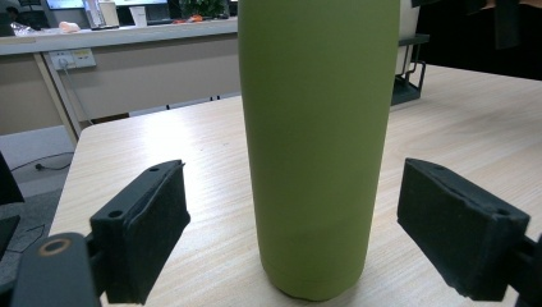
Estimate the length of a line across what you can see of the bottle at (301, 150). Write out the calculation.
True size: about 6.5 cm
Endpoints: (248, 150), (382, 150)
Size in the image = 382 - 248 = 134 px
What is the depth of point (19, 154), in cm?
184.9
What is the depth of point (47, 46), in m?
1.240
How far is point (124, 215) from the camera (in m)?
0.066
